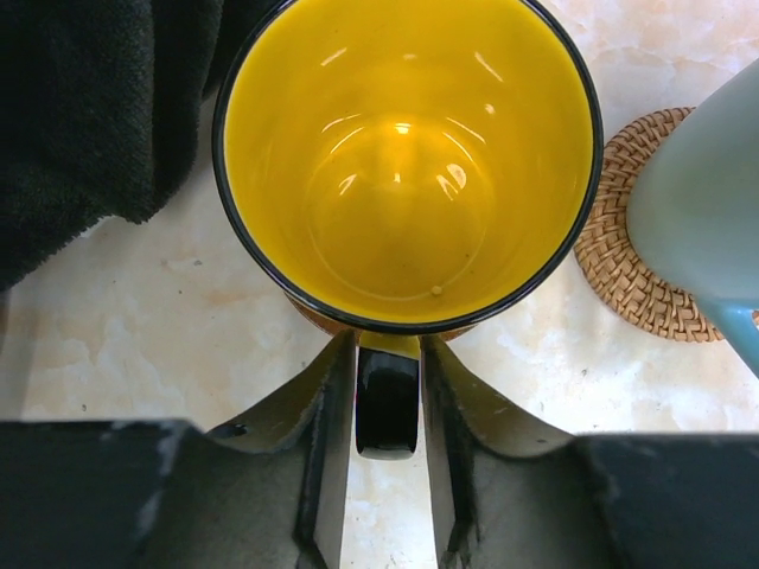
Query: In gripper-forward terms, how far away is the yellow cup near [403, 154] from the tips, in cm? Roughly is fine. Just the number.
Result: 7
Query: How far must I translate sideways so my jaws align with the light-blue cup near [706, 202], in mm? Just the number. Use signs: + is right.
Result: 93
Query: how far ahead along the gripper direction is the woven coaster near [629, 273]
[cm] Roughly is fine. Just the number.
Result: 5
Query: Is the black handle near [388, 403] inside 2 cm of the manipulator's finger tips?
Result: No.
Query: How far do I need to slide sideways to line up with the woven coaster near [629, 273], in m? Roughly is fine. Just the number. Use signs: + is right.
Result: 0.10
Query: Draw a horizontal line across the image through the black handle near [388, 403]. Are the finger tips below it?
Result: No.
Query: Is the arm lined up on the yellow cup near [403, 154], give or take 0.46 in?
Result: No.
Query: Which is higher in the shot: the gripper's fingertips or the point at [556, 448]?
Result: The gripper's fingertips.
